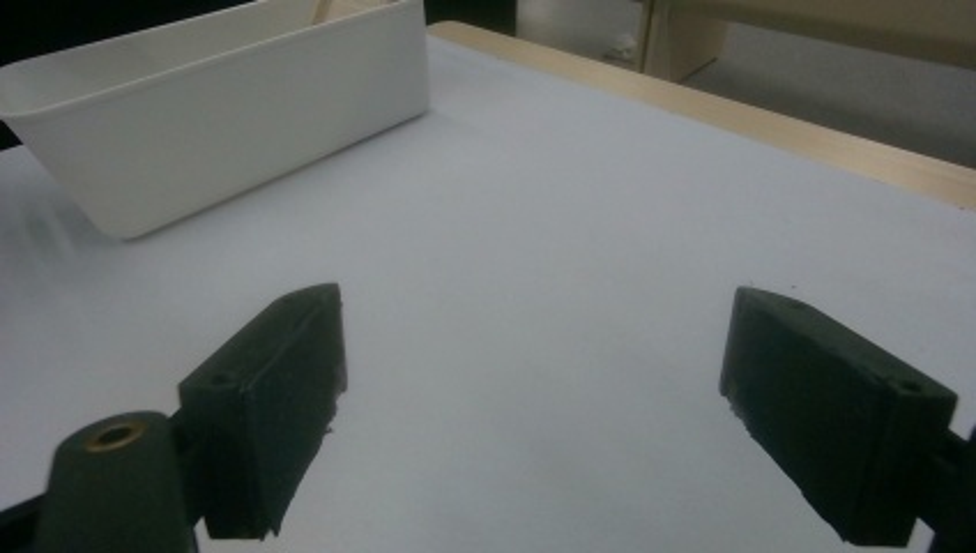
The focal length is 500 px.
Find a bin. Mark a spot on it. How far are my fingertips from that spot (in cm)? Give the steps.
Where the fingertips would meet: pixel (527, 305), depth ≈ 11.2 cm
Bin: pixel (231, 104), depth ≈ 32.1 cm
Ahead = object depth - fingertip depth = 32.1 - 11.2 = 20.9 cm
Right of the fingertips ≈ -17.4 cm
Down from the fingertips ≈ -11.7 cm
Total distance = sqrt(ahead^2 + right^2 + down^2) = sqrt(20.9^2 + (-17.4)^2 + (-11.7)^2) = 29.6 cm
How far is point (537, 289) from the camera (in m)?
0.274
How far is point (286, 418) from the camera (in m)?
0.072
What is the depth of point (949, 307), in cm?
23.9
